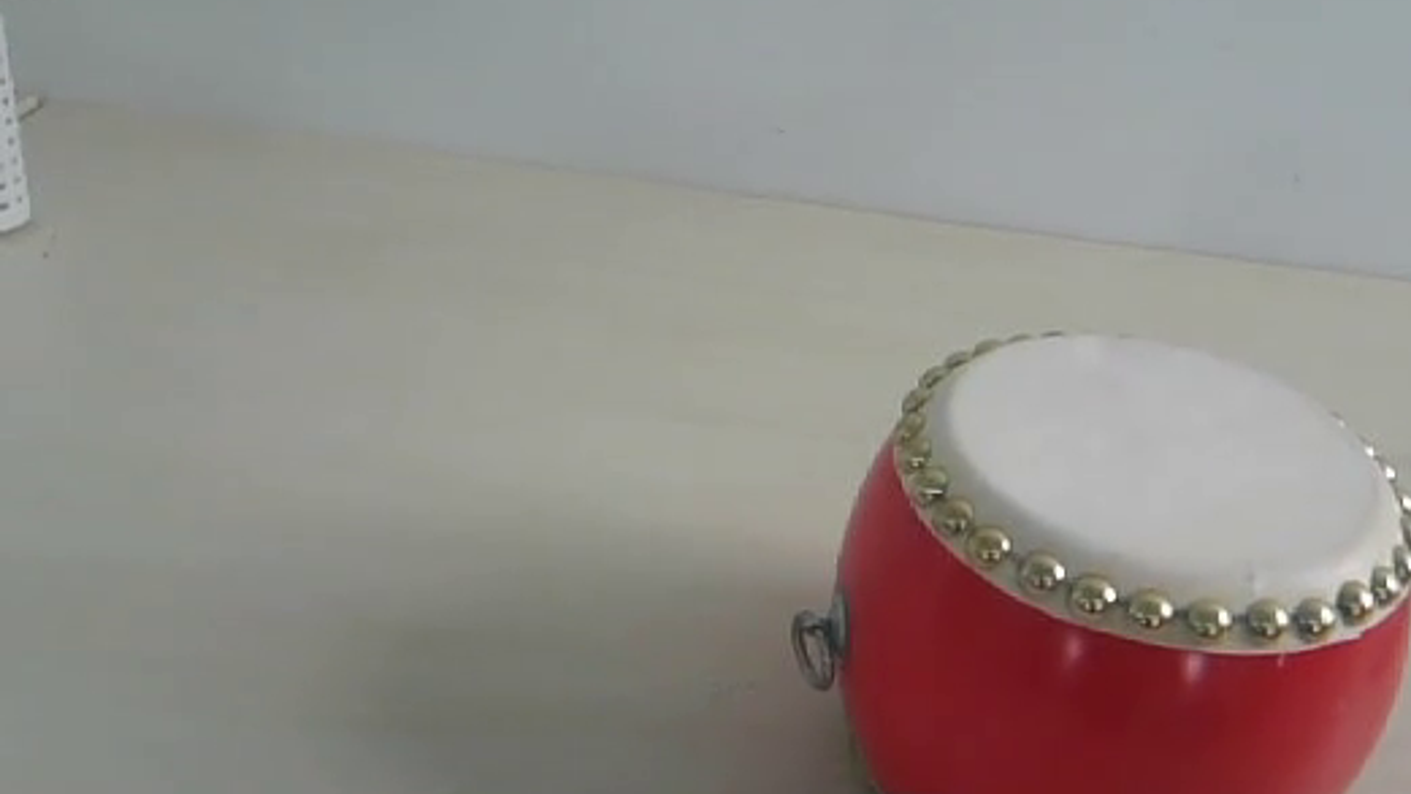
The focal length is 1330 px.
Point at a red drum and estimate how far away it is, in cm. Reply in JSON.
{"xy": [1111, 635], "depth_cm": 26.9}
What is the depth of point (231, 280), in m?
0.522
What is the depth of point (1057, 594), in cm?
27.2
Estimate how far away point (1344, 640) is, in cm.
27.9
